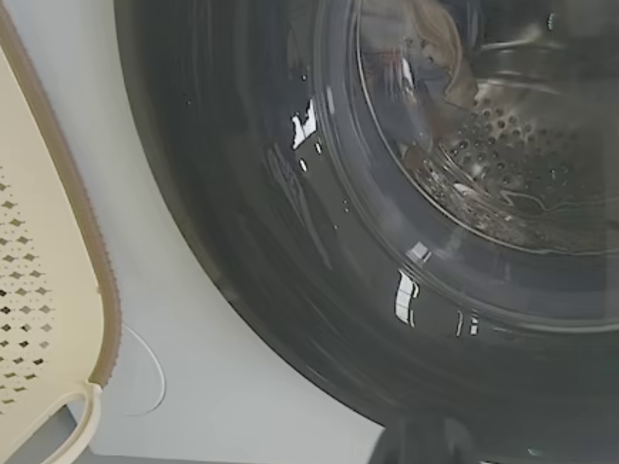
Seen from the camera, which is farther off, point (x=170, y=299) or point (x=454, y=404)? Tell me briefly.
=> Point (x=170, y=299) is the more distant one.
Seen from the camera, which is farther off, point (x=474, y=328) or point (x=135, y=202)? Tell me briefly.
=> Point (x=135, y=202) is the more distant one.
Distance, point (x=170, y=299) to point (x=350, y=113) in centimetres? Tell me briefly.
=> I'd say 19 cm.
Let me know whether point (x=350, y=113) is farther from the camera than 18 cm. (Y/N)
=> Y
